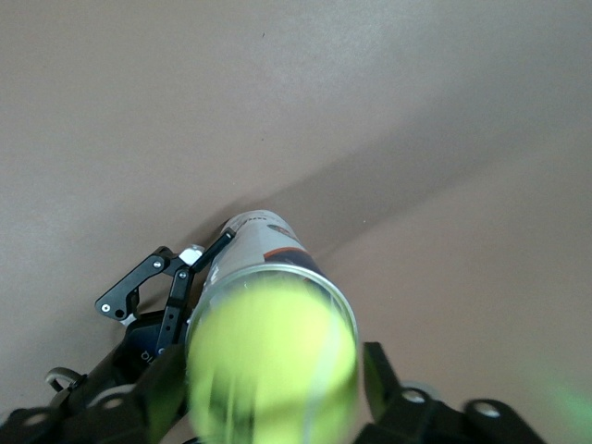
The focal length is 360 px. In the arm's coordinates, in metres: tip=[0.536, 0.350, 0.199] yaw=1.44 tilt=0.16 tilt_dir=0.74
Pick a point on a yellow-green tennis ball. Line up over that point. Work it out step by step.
Yellow-green tennis ball: at (272, 369)
Where the gripper would land: (274, 353)
Offset right in the picture ≈ -0.003 m
Offset up in the picture ≈ 0.015 m, ignoring height (the point only appears below the landing spot because of the viewpoint)
Picture right, in the arm's axes = (cos(yaw), sin(yaw)) = (cos(1.44), sin(1.44)) = (0.130, 0.991)
Picture up, in the arm's axes = (-sin(yaw), cos(yaw)) = (-0.991, 0.130)
Move = offset right × picture right + offset up × picture up = -0.003 × (0.130, 0.991) + 0.015 × (-0.991, 0.130) = (-0.015, -0.001) m
Goal = tip + move = (0.536, 0.350) + (-0.015, -0.001) = (0.521, 0.349) m
Length of the move = √((-0.015)² + (-0.001)²) = 0.015 m
Lined up before moving (within 0.02 m)? 0.015 < 0.02, so yes
